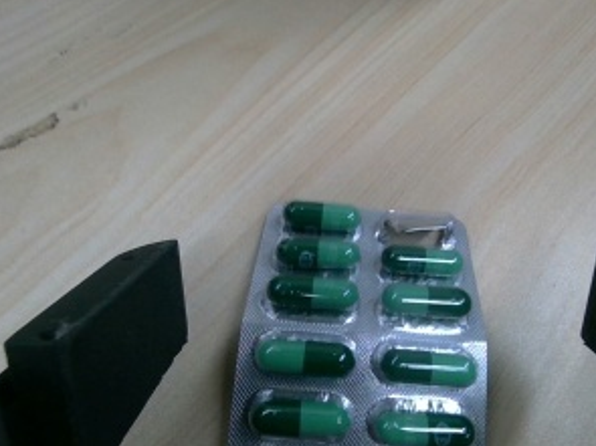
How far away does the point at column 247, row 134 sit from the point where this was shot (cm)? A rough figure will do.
Its depth is about 14 cm.
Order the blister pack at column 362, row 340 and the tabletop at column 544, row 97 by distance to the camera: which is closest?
Pretty sure it's the blister pack.
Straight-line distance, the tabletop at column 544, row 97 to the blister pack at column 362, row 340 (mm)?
Estimated: 113 mm.
